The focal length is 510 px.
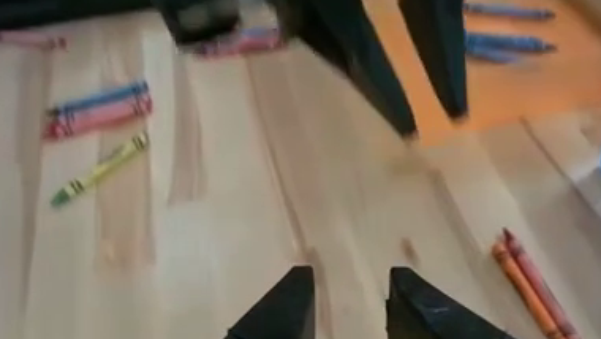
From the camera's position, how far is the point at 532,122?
0.433m

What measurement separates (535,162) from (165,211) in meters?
0.288

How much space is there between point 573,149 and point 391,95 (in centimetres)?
26.9

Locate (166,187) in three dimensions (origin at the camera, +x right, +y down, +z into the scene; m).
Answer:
(-0.103, 0.014, 0.401)

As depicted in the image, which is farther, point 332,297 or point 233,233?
point 233,233

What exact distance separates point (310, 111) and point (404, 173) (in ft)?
0.341

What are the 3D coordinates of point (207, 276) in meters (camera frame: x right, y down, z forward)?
(-0.062, 0.072, 0.345)

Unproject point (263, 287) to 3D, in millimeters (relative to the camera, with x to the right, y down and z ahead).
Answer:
(-24, 78, 337)

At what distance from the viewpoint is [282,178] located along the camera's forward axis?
403 millimetres

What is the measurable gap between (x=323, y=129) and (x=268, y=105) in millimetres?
58

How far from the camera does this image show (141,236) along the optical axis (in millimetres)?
371

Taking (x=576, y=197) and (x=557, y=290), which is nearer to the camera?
(x=557, y=290)

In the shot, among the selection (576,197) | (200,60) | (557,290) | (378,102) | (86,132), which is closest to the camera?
(378,102)

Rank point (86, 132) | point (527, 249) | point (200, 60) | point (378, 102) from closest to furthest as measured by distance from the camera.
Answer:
point (378, 102) → point (527, 249) → point (86, 132) → point (200, 60)

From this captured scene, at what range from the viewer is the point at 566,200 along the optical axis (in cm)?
37.5

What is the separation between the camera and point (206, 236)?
368mm

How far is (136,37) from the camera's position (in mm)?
544

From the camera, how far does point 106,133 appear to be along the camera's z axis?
446 mm

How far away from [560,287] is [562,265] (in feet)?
0.058

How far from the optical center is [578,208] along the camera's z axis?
0.370m

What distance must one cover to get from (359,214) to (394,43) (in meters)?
0.214

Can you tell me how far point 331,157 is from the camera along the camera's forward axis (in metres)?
0.416
